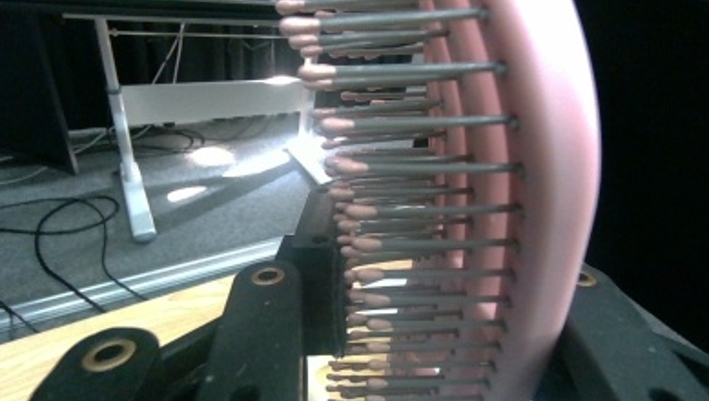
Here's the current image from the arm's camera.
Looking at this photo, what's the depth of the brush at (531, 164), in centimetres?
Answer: 5.4 cm
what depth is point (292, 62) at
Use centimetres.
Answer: 196.3 cm
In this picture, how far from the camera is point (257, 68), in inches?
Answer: 77.0 in
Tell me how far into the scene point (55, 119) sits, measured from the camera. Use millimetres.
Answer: 1312 mm
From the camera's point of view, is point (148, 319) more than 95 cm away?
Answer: No
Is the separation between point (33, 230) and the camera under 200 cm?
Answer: Yes
